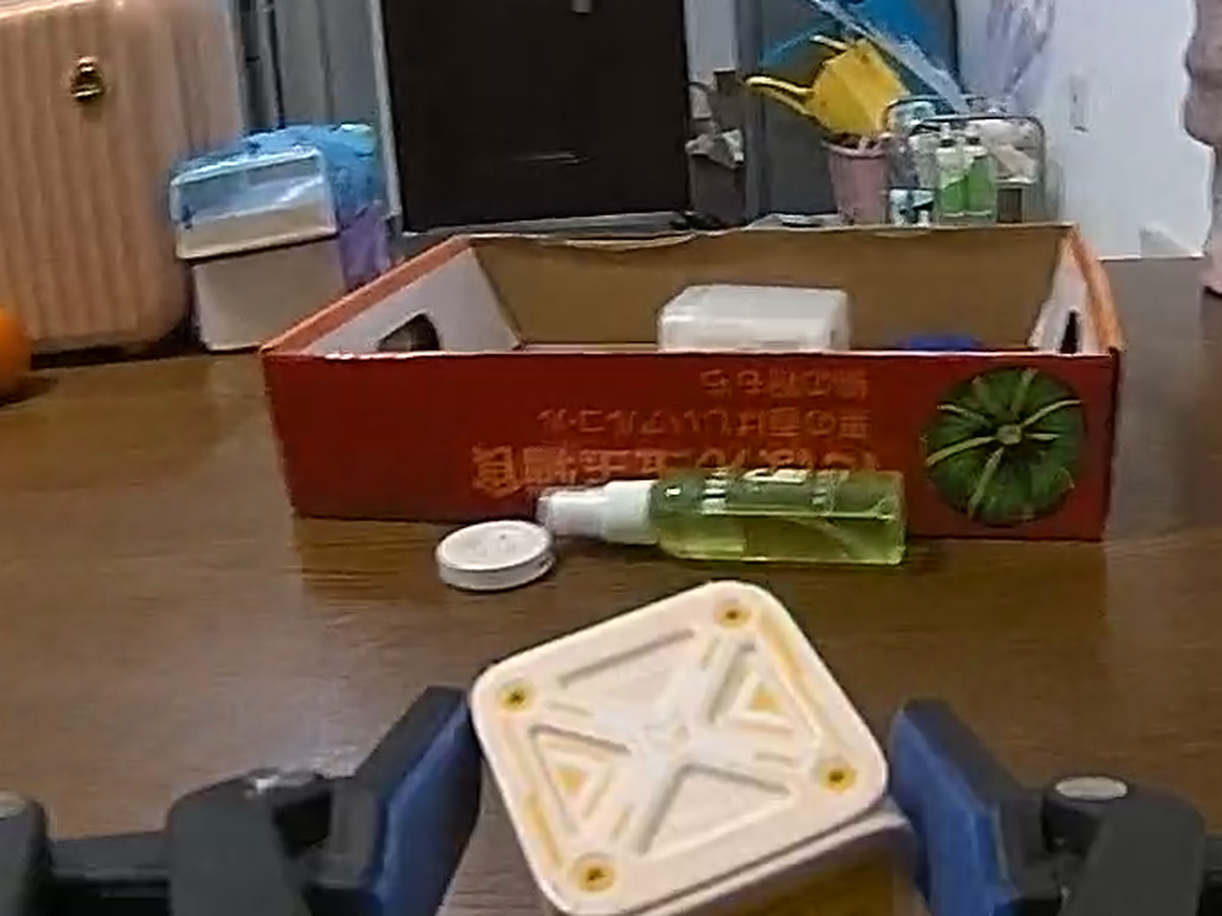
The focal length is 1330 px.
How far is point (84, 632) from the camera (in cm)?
44.3
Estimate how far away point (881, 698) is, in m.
0.379
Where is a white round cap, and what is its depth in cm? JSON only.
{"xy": [509, 554], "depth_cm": 46.7}
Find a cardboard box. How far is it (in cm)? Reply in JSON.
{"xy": [500, 369], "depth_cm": 48.9}
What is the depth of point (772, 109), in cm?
332.8
